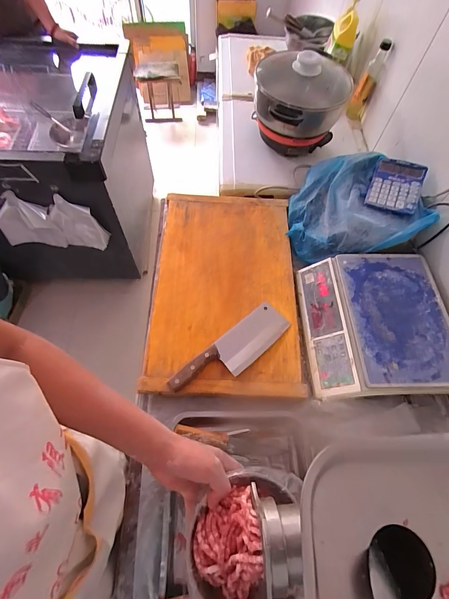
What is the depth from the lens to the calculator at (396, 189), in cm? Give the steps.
Edge pixels: (402, 160), (389, 211)
Actual size across the view: about 13.4 cm
Apparent size = sqrt((402 - 389)^2 + (211 - 160)^2) = 53 px
Focal length: about 300 px
Depth = focal length * actual size / apparent size = 300 * 13.4 / 53 = 75.8 cm
